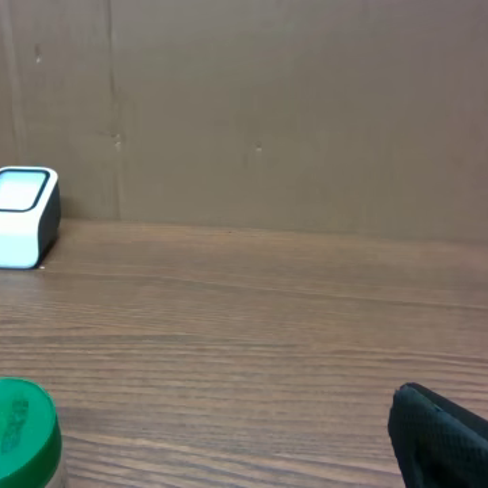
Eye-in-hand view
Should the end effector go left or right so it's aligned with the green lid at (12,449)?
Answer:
left
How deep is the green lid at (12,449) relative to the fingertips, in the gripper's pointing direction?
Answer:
70 millimetres
